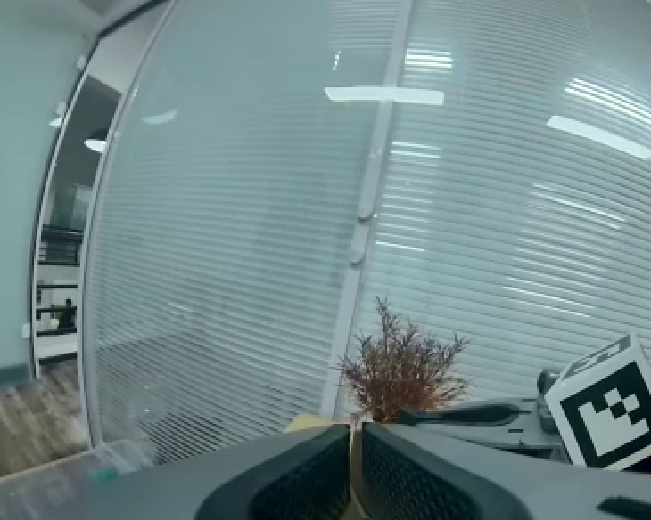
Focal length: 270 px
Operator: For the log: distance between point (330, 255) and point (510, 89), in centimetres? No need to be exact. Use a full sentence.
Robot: Point (510, 89) lies at a distance from point (330, 255) of about 58 cm.
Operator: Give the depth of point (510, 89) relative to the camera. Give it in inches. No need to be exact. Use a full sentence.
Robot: The estimated depth of point (510, 89) from the camera is 19 in.
